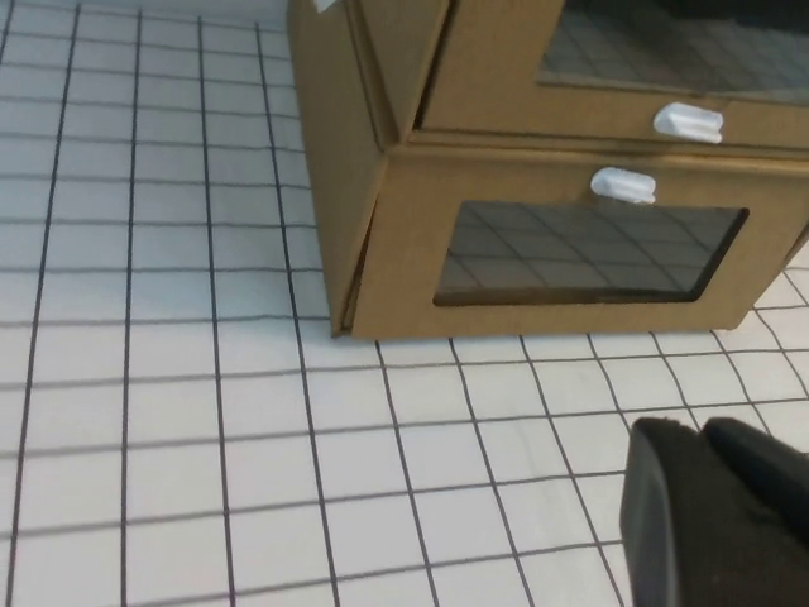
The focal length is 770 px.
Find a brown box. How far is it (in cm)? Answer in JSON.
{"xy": [459, 239], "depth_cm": 39.1}
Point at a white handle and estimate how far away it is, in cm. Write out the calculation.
Pixel: (680, 120)
Opposite edges: (686, 138), (693, 107)
Apparent span = sqrt((693 - 686)**2 + (138 - 107)**2) = 32 px
Actual span ~ 1.4 cm
Distance from the camera = focal length * actual span / apparent span = 770 * 1.4 / 32 = 33.7 cm
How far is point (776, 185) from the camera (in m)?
0.40
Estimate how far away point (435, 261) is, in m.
0.39
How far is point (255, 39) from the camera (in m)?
0.59
